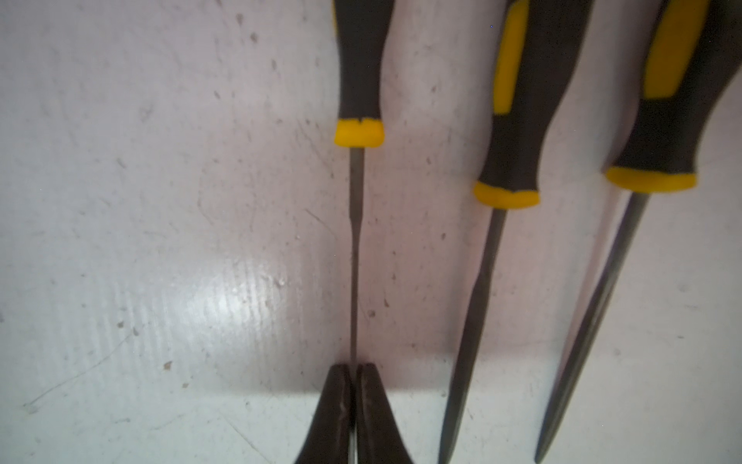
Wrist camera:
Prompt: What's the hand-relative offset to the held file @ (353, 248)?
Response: The move is 2 mm to the left, 45 mm up and 12 mm forward.

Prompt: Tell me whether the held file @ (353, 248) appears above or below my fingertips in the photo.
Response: In the photo, the held file @ (353, 248) is above the fingertips.

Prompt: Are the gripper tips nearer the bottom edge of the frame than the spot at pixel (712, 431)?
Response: No.

